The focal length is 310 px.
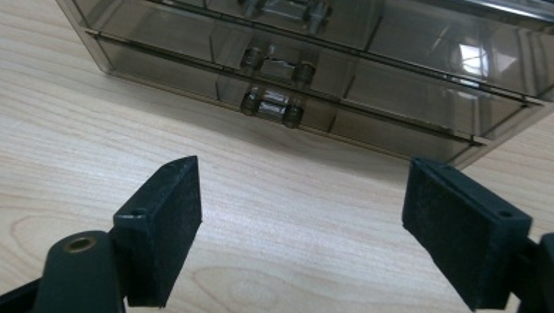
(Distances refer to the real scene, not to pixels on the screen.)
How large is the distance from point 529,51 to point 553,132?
0.471 ft

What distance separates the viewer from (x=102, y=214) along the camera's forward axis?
16.4cm

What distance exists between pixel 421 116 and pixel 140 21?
0.484 feet

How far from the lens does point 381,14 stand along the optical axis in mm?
112

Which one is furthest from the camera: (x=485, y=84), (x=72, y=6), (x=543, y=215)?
(x=543, y=215)

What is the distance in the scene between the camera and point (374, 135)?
0.589ft

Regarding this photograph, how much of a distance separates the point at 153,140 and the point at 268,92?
75 millimetres

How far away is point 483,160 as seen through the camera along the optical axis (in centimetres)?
19.5

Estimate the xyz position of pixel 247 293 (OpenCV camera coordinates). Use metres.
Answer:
(-0.015, 0.069, 0.153)

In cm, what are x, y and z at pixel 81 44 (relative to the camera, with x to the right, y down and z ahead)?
(-13.5, -7.8, 21.1)

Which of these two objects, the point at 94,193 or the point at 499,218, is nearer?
the point at 499,218

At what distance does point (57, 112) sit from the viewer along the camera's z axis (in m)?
0.188

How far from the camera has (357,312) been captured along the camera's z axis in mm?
153

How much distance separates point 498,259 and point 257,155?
13.5 cm

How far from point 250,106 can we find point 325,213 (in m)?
0.073

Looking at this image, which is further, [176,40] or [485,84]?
[176,40]

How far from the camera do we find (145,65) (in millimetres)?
182

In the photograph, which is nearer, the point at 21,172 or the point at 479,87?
the point at 479,87

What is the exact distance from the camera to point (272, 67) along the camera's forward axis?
0.147 meters

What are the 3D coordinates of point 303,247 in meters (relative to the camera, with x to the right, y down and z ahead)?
(0.014, 0.048, 0.165)

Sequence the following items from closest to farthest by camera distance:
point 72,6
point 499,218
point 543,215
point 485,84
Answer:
point 499,218 < point 485,84 < point 72,6 < point 543,215

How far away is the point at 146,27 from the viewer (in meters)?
0.153

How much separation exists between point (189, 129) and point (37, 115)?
93 millimetres
